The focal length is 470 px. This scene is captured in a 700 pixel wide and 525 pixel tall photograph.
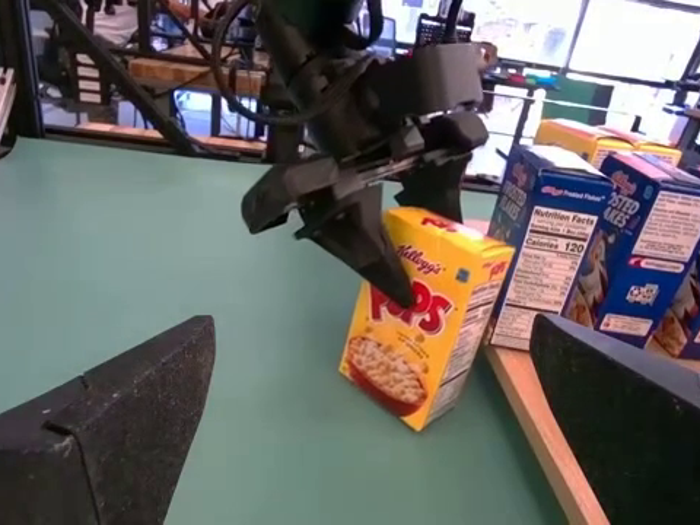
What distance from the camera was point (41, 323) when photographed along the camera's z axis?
33.8cm

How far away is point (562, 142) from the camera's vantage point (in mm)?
418

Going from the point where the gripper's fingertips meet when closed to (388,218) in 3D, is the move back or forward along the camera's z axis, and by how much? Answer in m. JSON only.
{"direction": "forward", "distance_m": 0.176}

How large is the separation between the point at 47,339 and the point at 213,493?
0.170m

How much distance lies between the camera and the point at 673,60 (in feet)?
11.656

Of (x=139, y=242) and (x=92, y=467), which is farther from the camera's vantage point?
(x=139, y=242)

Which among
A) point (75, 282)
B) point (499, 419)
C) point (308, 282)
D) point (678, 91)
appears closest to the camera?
point (499, 419)

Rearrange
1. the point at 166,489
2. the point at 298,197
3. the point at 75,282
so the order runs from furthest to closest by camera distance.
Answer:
the point at 75,282 > the point at 298,197 > the point at 166,489

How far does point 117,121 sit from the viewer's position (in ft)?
2.359

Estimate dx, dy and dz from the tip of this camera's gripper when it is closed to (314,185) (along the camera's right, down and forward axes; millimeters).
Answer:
(-28, -58, 136)

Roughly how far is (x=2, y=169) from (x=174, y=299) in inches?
13.04

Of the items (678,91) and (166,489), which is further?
(678,91)

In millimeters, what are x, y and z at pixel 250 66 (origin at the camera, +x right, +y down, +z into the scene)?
(-332, -652, 1585)

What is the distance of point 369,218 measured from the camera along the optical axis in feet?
0.881

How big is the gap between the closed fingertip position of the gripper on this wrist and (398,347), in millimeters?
189

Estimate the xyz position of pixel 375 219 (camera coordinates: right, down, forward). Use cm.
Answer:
(1.4, -2.4, 27.1)

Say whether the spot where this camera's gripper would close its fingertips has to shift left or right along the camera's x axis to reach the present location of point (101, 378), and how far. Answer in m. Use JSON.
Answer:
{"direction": "left", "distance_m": 0.049}

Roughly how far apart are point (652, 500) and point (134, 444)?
0.264 ft

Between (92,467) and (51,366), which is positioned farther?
(51,366)

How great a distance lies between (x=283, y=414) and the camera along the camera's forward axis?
31.0cm

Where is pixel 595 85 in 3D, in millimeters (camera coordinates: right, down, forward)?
(1835, -1324, 3567)

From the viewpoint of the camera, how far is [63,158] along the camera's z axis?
61.2 cm

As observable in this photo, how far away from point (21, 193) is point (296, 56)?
39.1 centimetres

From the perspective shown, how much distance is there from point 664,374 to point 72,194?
0.579 meters

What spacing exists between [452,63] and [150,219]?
0.372 m

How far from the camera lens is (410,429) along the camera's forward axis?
31.4cm

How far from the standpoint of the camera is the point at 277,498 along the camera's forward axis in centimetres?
25.6
